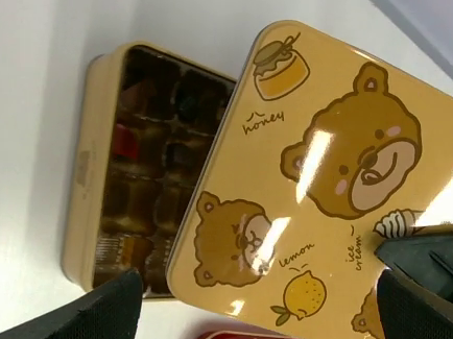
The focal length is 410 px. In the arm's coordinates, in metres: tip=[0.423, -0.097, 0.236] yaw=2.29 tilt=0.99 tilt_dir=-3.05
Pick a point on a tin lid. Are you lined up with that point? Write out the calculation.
Tin lid: pixel (340, 153)
Going straight down, the gripper lands at: (87, 233)
Gap right in the picture ≈ 0.104 m
Gap up in the picture ≈ 0.052 m
Picture right, in the arm's axes = (cos(yaw), sin(yaw)) = (cos(2.29), sin(2.29)) = (-0.659, 0.752)
Picture up, in the arm's axes = (-sin(yaw), cos(yaw)) = (-0.752, -0.659)
Move = gap right × picture right + gap up × picture up = 0.104 × (-0.659, 0.752) + 0.052 × (-0.752, -0.659) = (-0.108, 0.044) m
Goal = tip + move = (0.423, -0.097) + (-0.108, 0.044) = (0.315, -0.053) m
Length of the move = √((-0.108)² + 0.044²) = 0.117 m
Lined up (within 0.02 m)? 0.117 ≥ 0.02, so no
